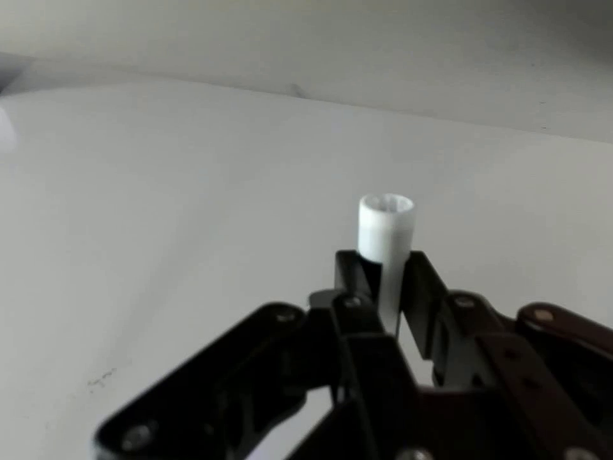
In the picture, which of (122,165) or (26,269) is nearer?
(26,269)

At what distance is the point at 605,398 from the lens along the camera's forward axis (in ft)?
0.35

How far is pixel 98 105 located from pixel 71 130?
4.2cm

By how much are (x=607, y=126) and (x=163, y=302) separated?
1.498 ft

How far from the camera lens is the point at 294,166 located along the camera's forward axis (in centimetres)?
36.4

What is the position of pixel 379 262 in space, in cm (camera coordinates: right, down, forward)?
(2.5, 1.1, 16.1)

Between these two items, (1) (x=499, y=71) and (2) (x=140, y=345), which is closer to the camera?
(2) (x=140, y=345)

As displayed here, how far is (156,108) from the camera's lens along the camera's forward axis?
1.383 feet

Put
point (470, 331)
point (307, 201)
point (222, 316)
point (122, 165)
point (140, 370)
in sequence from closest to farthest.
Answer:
point (470, 331)
point (140, 370)
point (222, 316)
point (307, 201)
point (122, 165)

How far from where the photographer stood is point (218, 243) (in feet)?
0.98

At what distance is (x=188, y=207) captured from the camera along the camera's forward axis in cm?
32.4

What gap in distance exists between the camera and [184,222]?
1.028 feet

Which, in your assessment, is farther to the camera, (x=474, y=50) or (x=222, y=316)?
(x=474, y=50)

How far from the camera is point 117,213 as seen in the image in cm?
31.8

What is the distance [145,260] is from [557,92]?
469 millimetres

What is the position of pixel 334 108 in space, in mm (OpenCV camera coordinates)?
(25, -111, 429)

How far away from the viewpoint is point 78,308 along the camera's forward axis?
258 millimetres

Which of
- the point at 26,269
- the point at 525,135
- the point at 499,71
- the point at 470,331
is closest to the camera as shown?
the point at 470,331

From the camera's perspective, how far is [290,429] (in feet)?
0.70

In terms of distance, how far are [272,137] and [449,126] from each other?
0.15m

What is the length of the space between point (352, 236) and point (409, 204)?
0.15 m

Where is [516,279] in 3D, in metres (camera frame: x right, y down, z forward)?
(0.127, 0.030, 0.286)

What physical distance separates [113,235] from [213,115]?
16.0 cm
